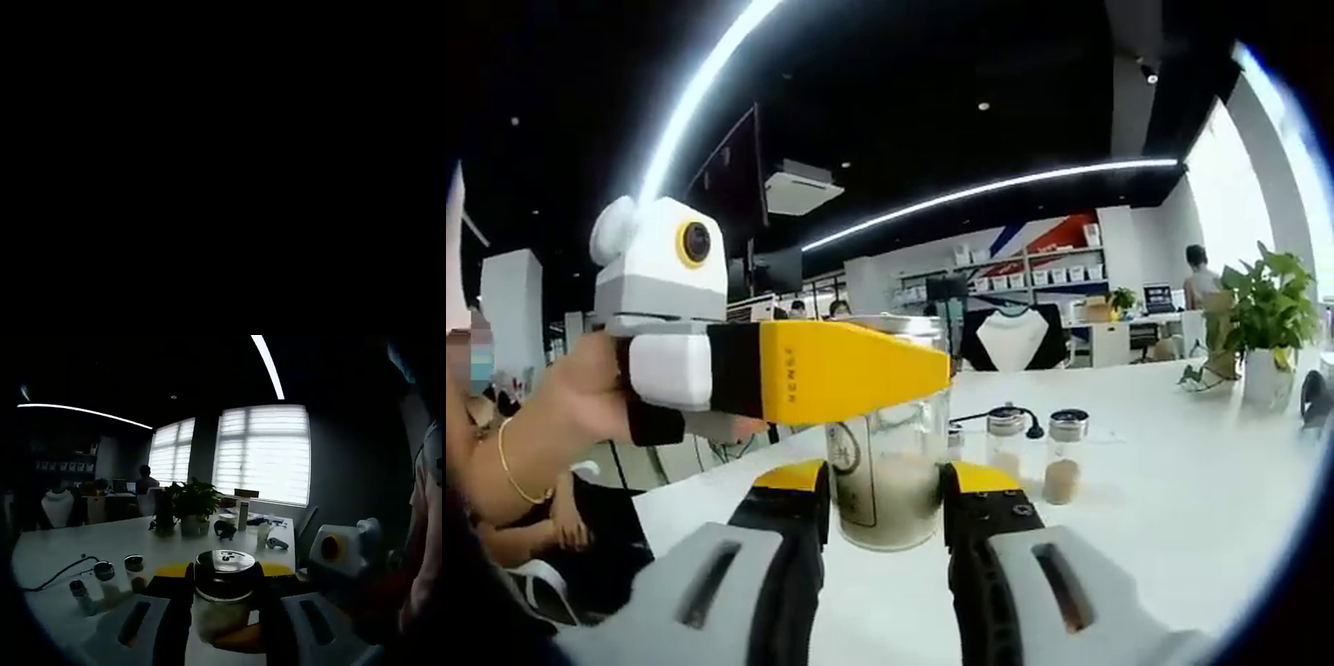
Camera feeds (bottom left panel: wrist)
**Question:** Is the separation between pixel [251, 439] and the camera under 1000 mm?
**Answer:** no

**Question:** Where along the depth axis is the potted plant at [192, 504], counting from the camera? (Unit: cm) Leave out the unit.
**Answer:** 89.9

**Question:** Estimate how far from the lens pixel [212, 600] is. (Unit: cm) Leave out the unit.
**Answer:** 8.2

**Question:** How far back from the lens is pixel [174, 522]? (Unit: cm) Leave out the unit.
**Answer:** 104.6

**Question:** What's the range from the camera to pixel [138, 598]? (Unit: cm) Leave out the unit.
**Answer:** 5.2

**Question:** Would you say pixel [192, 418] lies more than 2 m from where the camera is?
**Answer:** yes

